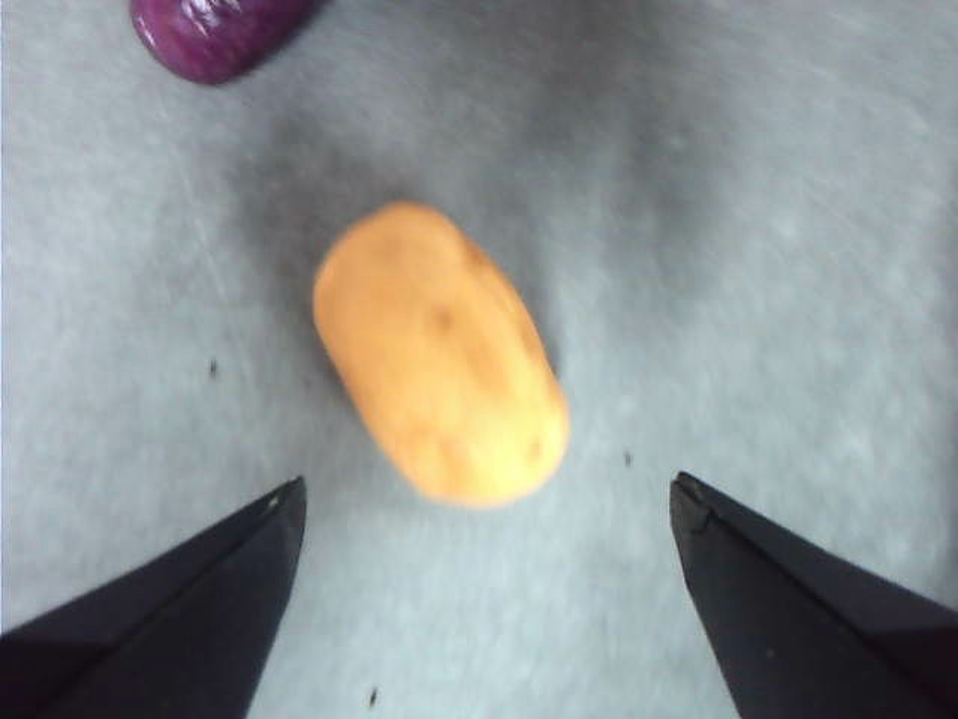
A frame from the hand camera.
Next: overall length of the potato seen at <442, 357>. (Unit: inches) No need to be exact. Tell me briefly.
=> Taking its longest dimension, the potato seen at <442, 357> measures about 4 inches.
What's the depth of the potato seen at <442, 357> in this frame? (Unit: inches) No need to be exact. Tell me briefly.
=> The estimated depth of the potato seen at <442, 357> from the camera is 7 inches.
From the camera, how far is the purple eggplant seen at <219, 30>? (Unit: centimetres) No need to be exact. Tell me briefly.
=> The purple eggplant seen at <219, 30> sits 19 centimetres from the camera.
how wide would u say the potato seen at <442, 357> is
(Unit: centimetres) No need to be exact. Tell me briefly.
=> The potato seen at <442, 357> measures 6 centimetres across.
